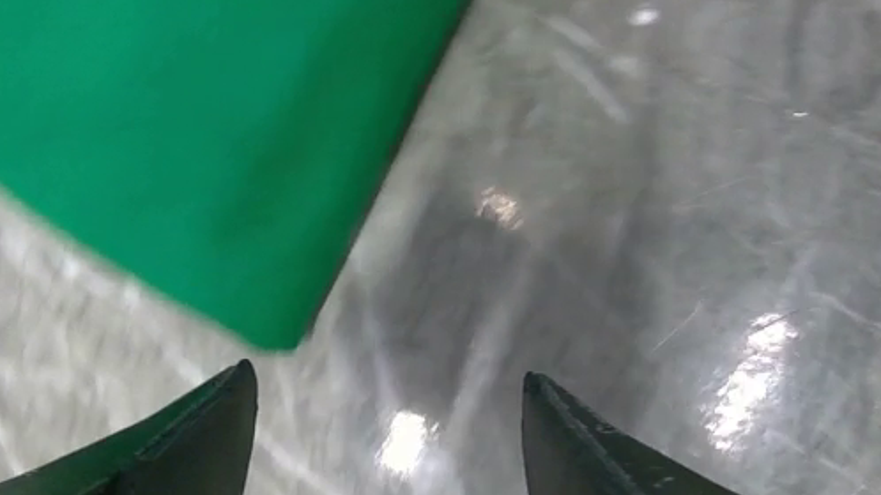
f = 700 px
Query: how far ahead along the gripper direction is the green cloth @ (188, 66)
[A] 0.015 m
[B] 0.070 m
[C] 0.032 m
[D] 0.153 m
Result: [B]
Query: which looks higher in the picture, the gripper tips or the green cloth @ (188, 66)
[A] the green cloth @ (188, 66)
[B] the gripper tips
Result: [A]
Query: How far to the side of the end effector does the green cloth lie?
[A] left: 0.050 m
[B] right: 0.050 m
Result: [A]
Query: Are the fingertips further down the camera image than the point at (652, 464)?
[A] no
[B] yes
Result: [A]
